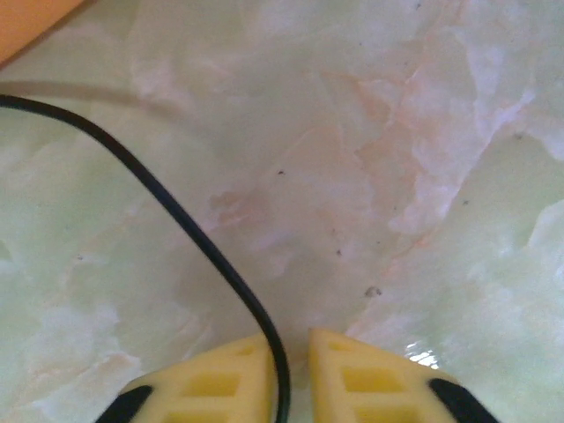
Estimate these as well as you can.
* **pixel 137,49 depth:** 9.4 cm
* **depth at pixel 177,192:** 9.4 cm
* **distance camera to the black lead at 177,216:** 9.4 cm
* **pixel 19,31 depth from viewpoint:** 8.2 cm
